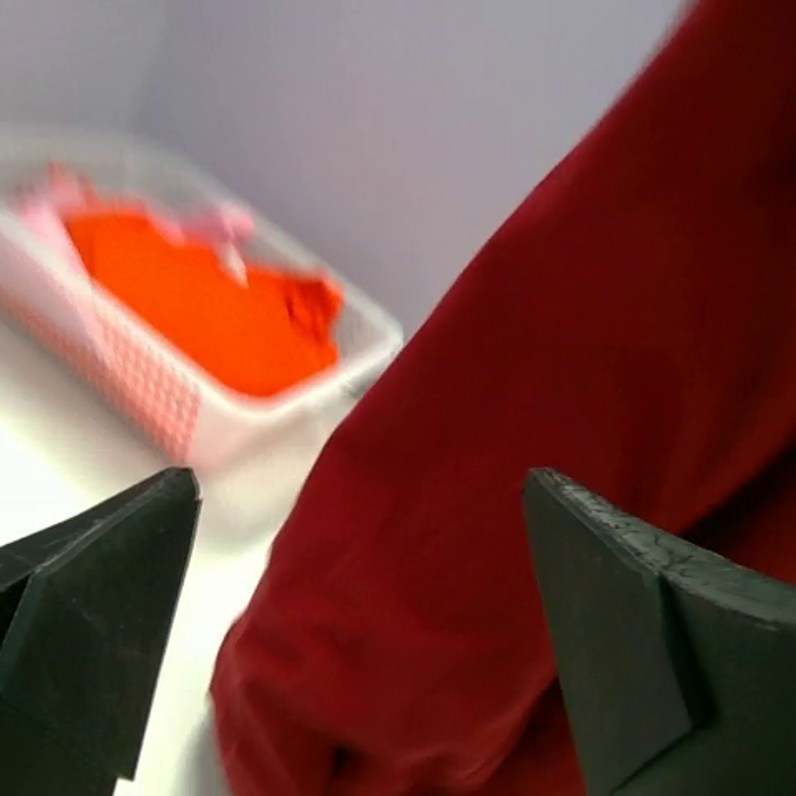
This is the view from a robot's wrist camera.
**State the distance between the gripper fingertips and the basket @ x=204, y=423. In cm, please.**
31.8 cm.

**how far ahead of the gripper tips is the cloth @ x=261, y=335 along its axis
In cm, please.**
28.8 cm.

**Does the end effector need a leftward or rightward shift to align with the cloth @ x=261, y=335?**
Left.

